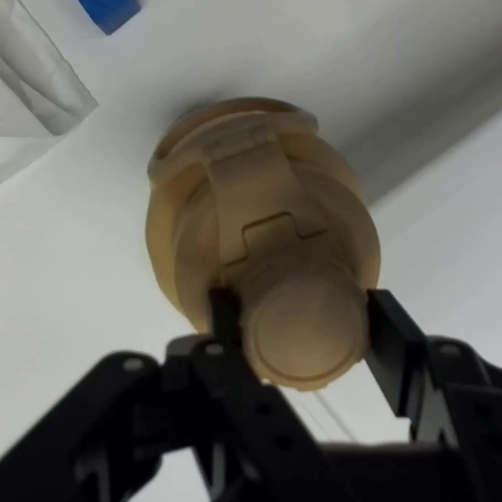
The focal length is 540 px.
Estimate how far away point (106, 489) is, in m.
0.10
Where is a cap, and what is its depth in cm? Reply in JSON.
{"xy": [305, 343], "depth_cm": 15.1}
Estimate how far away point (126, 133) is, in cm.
38.7
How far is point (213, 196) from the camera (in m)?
0.17
